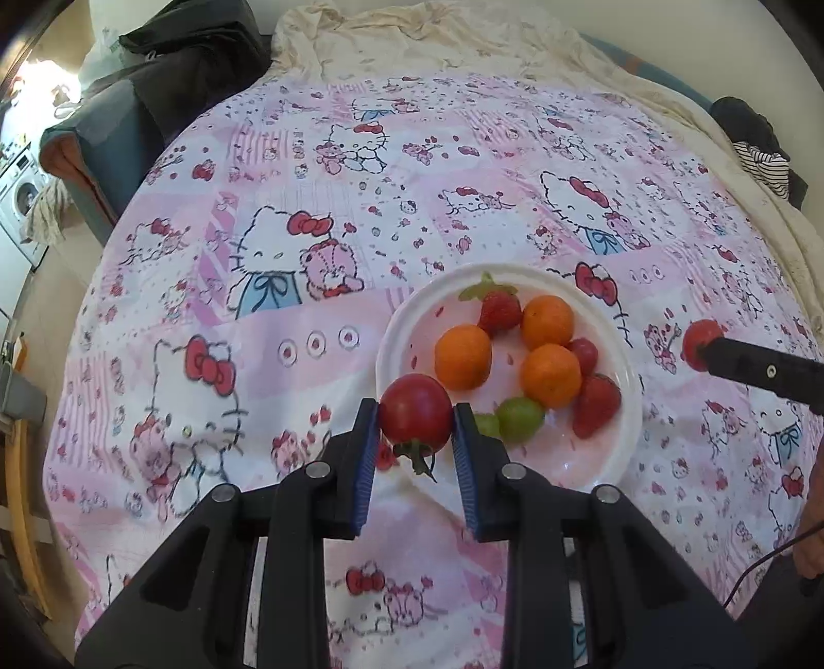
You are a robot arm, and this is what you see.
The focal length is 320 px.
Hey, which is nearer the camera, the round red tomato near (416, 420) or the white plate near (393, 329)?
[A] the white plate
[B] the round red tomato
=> B
